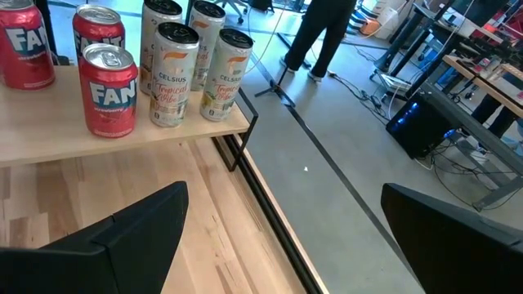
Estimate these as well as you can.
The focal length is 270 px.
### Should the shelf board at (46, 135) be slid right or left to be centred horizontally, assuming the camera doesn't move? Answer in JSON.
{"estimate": "right"}

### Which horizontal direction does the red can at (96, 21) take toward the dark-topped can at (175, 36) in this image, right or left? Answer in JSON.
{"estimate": "right"}

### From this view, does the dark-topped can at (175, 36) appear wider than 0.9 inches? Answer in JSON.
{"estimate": true}

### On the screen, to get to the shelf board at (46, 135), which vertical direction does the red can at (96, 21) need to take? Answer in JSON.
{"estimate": "down"}

